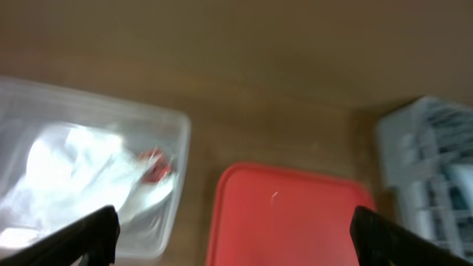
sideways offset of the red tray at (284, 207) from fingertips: right 0.084 m
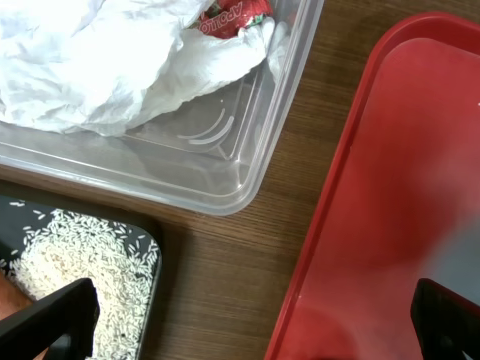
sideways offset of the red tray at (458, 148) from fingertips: right 0.163 m
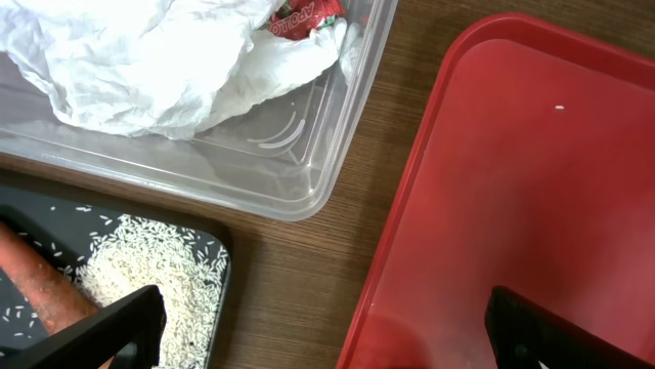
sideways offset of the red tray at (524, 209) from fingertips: right 0.162 m
